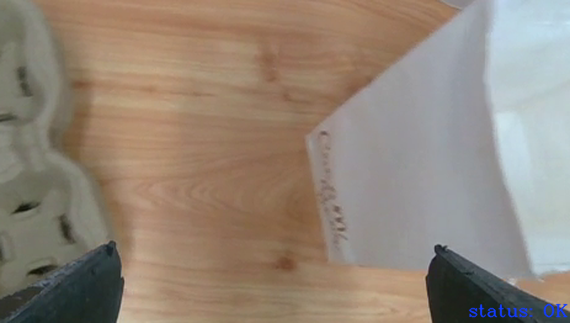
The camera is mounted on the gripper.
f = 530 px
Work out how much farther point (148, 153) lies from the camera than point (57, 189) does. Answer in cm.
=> 7.3
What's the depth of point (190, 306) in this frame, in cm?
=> 41.5
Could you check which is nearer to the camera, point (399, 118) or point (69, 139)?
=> point (399, 118)
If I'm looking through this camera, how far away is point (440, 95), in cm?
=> 22.8
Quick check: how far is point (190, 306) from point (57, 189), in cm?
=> 13.7
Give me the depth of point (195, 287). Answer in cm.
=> 41.8
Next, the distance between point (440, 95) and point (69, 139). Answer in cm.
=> 30.4
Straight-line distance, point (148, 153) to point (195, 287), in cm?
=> 11.4
